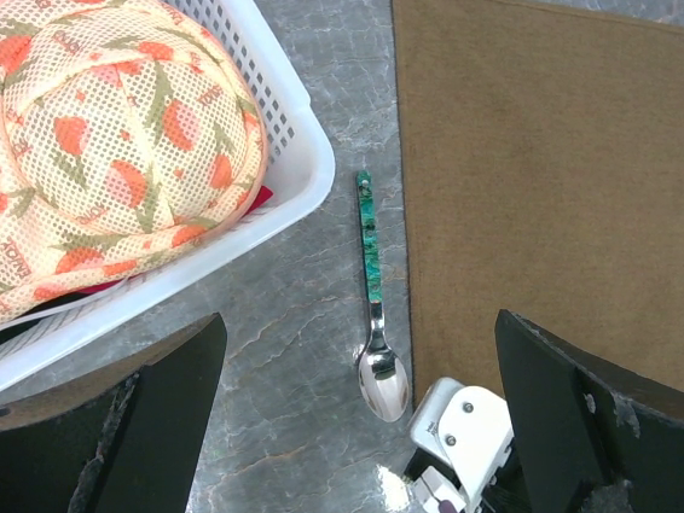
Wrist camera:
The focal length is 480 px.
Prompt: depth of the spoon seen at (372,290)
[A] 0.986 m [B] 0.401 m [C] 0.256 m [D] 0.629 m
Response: [B] 0.401 m

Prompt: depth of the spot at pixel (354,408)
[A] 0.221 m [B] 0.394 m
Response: [B] 0.394 m

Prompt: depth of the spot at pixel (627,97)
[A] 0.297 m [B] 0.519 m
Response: [B] 0.519 m

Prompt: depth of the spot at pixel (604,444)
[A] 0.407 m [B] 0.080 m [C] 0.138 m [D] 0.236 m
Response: [B] 0.080 m

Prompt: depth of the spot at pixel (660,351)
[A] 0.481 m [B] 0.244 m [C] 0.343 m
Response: [A] 0.481 m

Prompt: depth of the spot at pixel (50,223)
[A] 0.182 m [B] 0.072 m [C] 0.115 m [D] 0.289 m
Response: [D] 0.289 m

